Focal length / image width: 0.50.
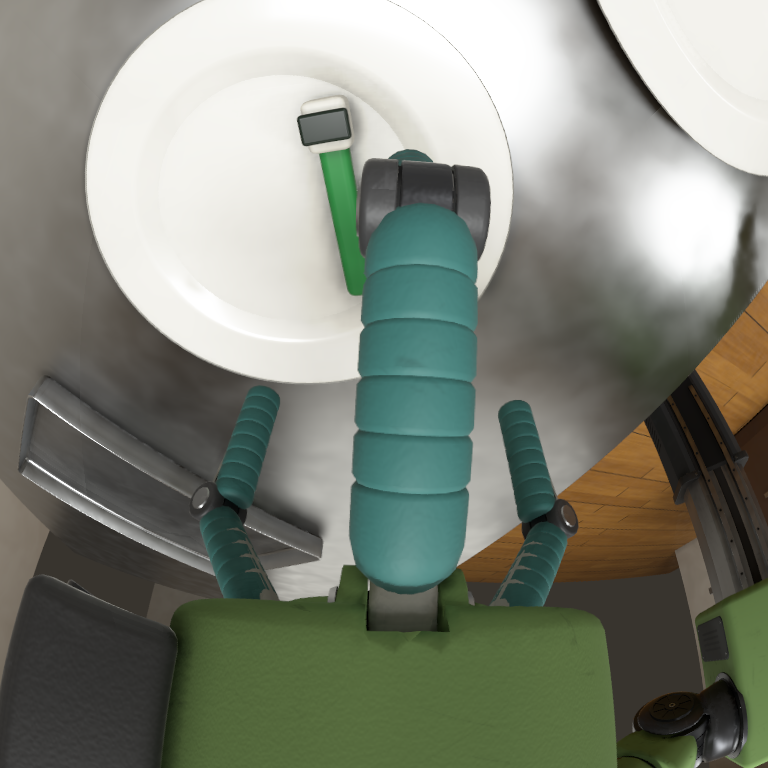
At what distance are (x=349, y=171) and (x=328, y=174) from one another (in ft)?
0.035

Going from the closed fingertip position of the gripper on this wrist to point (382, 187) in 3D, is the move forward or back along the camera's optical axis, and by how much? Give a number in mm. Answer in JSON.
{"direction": "back", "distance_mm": 89}

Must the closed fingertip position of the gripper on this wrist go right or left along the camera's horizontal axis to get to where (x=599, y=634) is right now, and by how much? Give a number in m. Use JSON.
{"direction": "right", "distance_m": 0.028}

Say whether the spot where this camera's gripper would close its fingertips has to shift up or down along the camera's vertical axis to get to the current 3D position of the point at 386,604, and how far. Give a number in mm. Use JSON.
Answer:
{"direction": "down", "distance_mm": 39}

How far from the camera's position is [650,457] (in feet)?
6.647

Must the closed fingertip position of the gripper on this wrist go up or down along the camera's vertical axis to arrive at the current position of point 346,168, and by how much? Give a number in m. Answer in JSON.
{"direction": "up", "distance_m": 0.095}

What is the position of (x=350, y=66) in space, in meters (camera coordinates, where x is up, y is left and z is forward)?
(0.148, 0.016, 0.138)

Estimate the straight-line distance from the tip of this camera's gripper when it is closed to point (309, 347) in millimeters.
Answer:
145

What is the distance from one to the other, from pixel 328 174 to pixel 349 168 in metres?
0.011

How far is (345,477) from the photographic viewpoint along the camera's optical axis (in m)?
0.414

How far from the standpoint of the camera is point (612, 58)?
127 mm

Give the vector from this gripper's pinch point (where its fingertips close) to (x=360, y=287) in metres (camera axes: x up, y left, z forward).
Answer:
(0.044, 0.018, 0.095)

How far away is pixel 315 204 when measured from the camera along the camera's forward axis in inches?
7.83

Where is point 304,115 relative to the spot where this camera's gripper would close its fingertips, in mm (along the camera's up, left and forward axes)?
(109, 40, 14)

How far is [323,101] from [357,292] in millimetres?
113

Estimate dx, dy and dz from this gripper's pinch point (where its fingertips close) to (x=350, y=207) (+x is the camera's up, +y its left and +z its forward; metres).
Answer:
(0.079, 0.021, 0.059)

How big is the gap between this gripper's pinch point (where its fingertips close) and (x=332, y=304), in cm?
13.0

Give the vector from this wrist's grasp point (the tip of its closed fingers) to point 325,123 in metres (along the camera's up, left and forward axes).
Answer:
(0.105, 0.030, 0.017)

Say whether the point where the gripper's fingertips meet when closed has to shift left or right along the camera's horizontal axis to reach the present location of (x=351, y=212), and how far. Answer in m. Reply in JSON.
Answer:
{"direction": "left", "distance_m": 0.021}

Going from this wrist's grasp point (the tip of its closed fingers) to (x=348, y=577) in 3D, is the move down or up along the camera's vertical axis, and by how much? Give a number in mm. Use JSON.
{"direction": "down", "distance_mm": 37}
